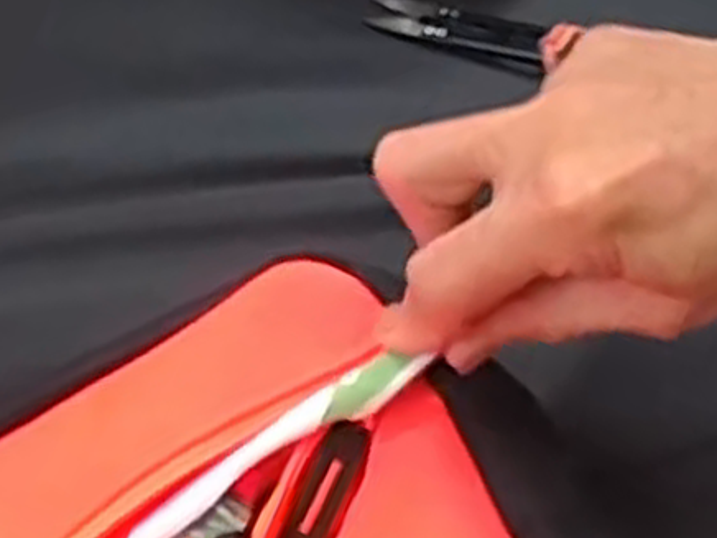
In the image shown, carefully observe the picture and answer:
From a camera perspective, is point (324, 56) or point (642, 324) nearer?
point (642, 324)

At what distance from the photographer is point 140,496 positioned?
36.0 centimetres

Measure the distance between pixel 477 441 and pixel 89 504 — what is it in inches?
4.33

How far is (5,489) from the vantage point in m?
0.368

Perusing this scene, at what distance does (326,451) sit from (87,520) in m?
0.068

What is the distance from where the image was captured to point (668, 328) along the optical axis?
0.308 m

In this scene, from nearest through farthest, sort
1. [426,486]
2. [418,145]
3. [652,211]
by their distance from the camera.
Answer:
[652,211], [418,145], [426,486]

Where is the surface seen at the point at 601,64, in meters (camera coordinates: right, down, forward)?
(0.062, -0.052, 0.311)

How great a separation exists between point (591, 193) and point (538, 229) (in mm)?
15

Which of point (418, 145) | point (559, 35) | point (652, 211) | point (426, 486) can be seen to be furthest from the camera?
point (559, 35)

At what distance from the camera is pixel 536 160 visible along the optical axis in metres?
0.291

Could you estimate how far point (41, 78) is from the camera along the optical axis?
0.510m

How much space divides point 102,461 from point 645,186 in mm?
177

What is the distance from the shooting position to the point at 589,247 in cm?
28.7

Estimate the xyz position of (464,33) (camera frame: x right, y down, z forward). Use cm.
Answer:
(4.2, -9.4, 49.0)

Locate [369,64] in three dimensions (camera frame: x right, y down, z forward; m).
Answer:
(0.004, -0.081, 0.495)

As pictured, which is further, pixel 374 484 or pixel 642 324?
pixel 374 484

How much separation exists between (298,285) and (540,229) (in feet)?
0.335

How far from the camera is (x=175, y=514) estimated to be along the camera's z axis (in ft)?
1.167

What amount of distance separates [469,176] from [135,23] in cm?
25.4

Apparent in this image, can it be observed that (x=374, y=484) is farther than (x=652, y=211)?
Yes

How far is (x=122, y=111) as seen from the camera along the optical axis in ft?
1.601

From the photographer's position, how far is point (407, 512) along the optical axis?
346 millimetres
